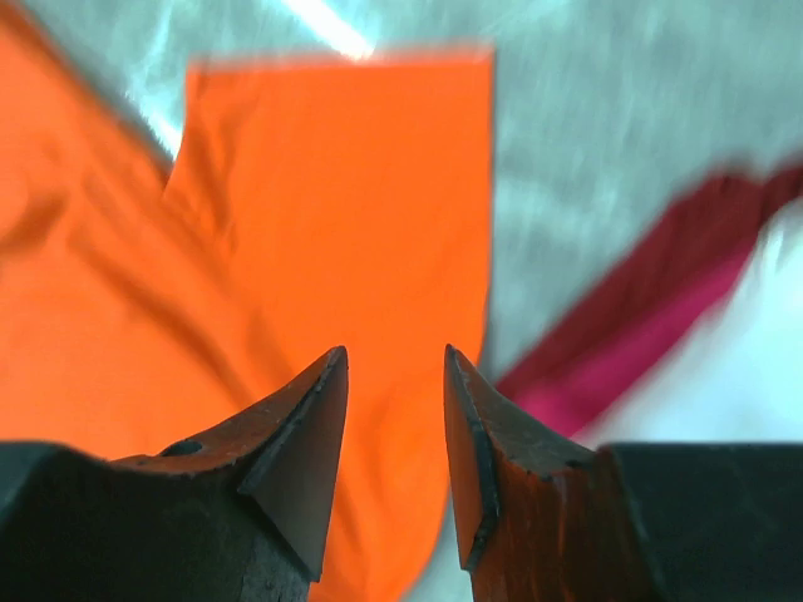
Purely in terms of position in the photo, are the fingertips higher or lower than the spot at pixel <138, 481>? In the photo, the fingertips appear higher than the spot at pixel <138, 481>.
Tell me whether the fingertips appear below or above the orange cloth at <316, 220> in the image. The fingertips appear below the orange cloth at <316, 220> in the image.
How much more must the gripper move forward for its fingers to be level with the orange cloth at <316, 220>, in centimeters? 11.3 centimeters ahead.
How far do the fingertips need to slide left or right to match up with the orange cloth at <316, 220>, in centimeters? 4.4 centimeters to the left to line up with the orange cloth at <316, 220>.
